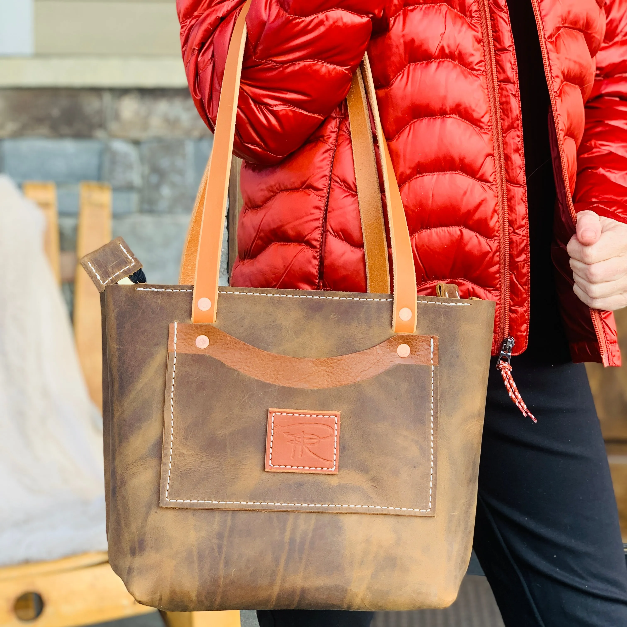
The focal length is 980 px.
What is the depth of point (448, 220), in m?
0.934
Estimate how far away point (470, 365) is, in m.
0.902
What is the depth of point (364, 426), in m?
0.882
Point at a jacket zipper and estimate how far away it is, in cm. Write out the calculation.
Pixel: (327, 211)
Edge pixels: (318, 288), (338, 118)
Size in pixels = √((338 − 318)² + (288 − 118)²) = 171 px
True size ≈ 16.1 cm
Distance = focal length × true size / size in pixels = 980 × 16.1 / 171 = 92.3 cm
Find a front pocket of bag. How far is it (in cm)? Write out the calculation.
Pixel: (299, 426)
Edge pixels: (163, 421), (436, 434)
Size in pixels = √((436 − 163)² + (434 − 421)²) = 273 px
True size ≈ 24.3 cm
Distance = focal length × true size / size in pixels = 980 × 24.3 / 273 = 87.2 cm
